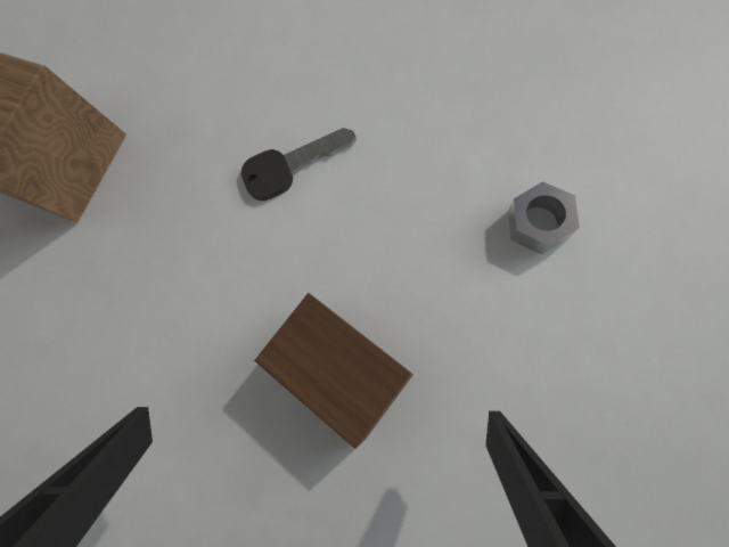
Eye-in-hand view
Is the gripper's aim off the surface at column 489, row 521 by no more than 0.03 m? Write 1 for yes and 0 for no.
0

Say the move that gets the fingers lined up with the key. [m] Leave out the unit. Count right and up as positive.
(-0.018, 0.061)

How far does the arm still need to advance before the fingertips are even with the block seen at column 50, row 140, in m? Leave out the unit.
0.067

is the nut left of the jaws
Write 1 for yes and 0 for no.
0

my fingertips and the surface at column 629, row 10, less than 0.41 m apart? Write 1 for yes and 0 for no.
1

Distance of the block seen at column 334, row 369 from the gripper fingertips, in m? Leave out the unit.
0.021

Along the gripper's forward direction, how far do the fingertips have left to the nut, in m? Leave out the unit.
0.052

